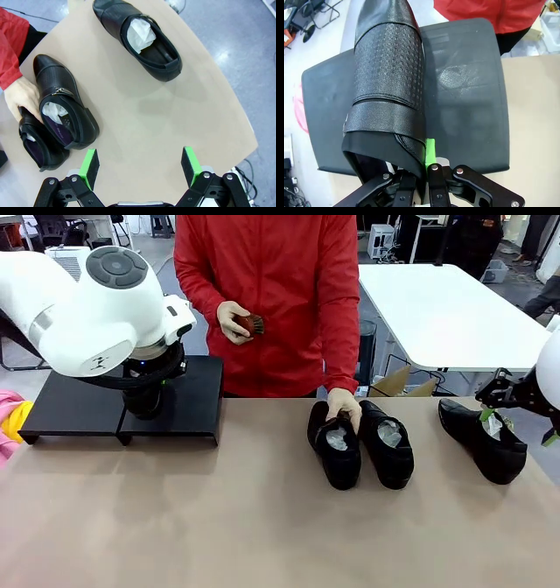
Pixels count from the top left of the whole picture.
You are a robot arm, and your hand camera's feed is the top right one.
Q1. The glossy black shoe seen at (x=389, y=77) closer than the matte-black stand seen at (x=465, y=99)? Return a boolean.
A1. True

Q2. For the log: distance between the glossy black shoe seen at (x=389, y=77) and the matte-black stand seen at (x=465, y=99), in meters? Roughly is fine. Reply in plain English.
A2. The glossy black shoe seen at (x=389, y=77) and the matte-black stand seen at (x=465, y=99) sit about 0.14 meters from each other.

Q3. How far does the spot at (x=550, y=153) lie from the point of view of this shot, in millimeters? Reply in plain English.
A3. From where the picture was taken, the spot at (x=550, y=153) is about 250 millimeters away.

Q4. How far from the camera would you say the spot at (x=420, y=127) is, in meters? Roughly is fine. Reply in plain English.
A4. Seen from the camera, the spot at (x=420, y=127) lies at a depth of 0.12 meters.

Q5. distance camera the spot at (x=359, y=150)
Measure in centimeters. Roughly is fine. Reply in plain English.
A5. Looking through the camera, the spot at (x=359, y=150) is about 9 centimeters away.

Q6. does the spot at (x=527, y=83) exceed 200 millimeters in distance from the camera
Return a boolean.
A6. True

